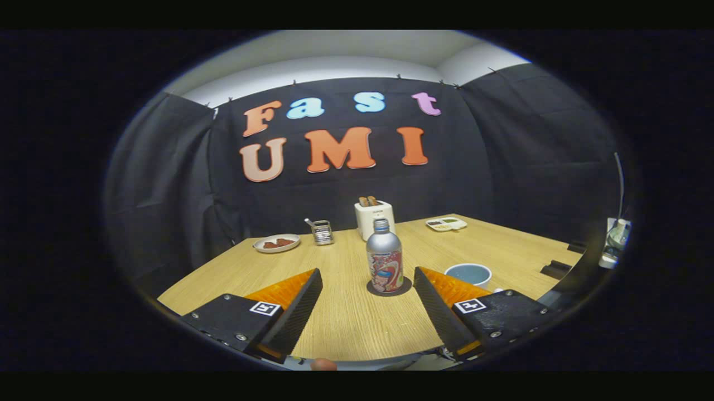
Operator: Which one is more in the foreground, the light wooden table at (x=346, y=328) or the dark coaster at (x=406, y=287)?
Robot: The light wooden table.
Operator: What distance separates the printed label at (x=384, y=258) from the camera? Report lengths in inches. Round it.
Robot: 12 inches.
Operator: Next, the distance between the black cloth back wall at (x=334, y=189) and the light wooden table at (x=346, y=328). Report lengths in inches. Round it.
Robot: 30 inches.
